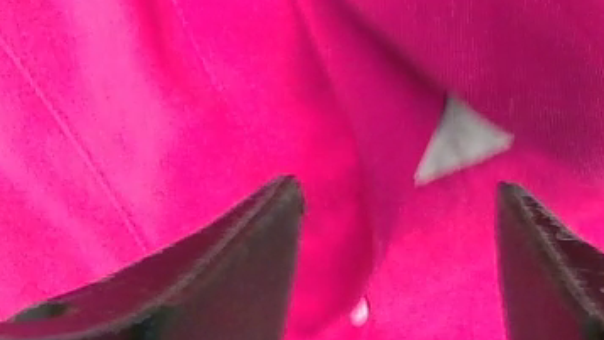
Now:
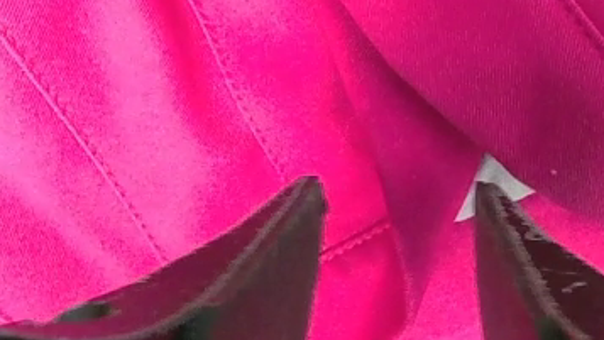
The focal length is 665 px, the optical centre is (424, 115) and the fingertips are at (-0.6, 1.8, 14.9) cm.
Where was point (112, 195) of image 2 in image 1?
[78, 157]
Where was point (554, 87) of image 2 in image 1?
[511, 25]
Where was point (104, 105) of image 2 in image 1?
[70, 67]
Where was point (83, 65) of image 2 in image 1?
[50, 26]
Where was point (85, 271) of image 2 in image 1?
[50, 234]
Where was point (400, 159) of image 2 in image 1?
[366, 105]
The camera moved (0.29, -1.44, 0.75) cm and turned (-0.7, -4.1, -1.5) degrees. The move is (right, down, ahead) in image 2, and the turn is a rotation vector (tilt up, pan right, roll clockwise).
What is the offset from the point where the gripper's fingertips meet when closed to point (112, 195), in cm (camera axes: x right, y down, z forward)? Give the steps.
In image 1: (78, 157)
Lens distortion: small
Corrected for the turn = (78, 157) rotated by (0.7, 4.1, 1.5) degrees = (136, 139)
Disparity in y = 139 - 195 = -56 px
Pixels from centre = 139 - 115 = 24 px
Depth = (focal length * move down - pixels from centre * move ahead) / disparity = (665 * (-1.44) - 24 * 0.75) / (-56) = (-957.6 - 18) / (-56) = -975.6 / (-56) = 17.4 cm
Right of the camera = (x - centre x) * depth / focal length = (112 - 424) * 17.4 / 665 = -8.2 cm
Down from the camera = (y - centre y) * depth / focal length = (195 - 115) * 17.4 / 665 = 2.1 cm
Offset = (right, down, depth) - fingertips = (-8.2, 2.1, 17.4) - (-0.6, 1.8, 14.9) = (-7.6, 0.3, 2.5) cm
If I closed now, would that point be between the fingertips? no
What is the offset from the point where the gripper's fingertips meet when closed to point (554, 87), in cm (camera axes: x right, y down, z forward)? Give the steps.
In image 1: (511, 25)
Lens distortion: small
Corrected for the turn = (511, 25) rotated by (0.7, 4.1, 1.5) degrees = (563, 19)
Disparity in y = 19 - 87 = -68 px
Pixels from centre = 19 - 115 = -96 px
Depth = (focal length * move down - pixels from centre * move ahead) / disparity = (665 * (-1.44) - (-96) * 0.75) / (-68) = (-957.6 - (-72)) / (-68) = -885.6 / (-68) = 13.0 cm
Right of the camera = (x - centre x) * depth / focal length = (554 - 424) * 13.0 / 665 = 2.5 cm
Down from the camera = (y - centre y) * depth / focal length = (87 - 115) * 13.0 / 665 = -0.5 cm
Offset = (right, down, depth) - fingertips = (2.5, -0.5, 13.0) - (-0.6, 1.8, 14.9) = (3.1, -2.3, -1.9) cm
If I closed now, would that point be between the fingertips? no
